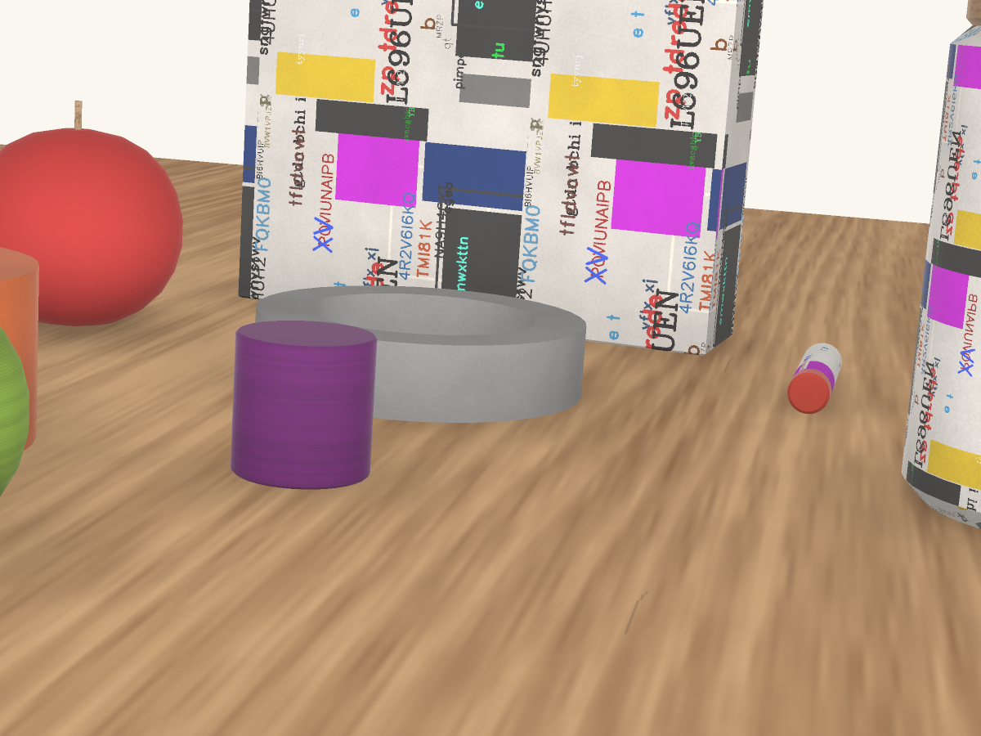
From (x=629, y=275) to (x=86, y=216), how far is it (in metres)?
0.20

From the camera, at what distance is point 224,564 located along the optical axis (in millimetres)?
406

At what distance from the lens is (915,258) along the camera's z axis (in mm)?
1022

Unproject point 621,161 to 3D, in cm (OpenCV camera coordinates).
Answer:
(4.9, -7.8, 68.8)

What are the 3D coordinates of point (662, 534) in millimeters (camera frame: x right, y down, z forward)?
(43, 41, 452)

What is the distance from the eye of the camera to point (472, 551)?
42.8 centimetres

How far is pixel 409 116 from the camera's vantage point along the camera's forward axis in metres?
0.71

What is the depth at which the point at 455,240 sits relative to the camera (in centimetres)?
71.5

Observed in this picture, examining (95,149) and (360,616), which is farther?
(95,149)

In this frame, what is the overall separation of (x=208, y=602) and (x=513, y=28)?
36.6 centimetres

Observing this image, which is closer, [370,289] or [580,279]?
[370,289]

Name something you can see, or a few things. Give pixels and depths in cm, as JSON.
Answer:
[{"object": "cylinder", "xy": [302, 404], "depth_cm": 46.6}]

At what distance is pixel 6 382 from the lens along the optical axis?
39.4cm

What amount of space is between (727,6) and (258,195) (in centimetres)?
20.5

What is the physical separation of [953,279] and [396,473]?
0.510 ft

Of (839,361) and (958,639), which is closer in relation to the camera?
(958,639)

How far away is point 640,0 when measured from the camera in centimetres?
67.6

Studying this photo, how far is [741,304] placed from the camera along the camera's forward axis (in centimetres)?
81.9
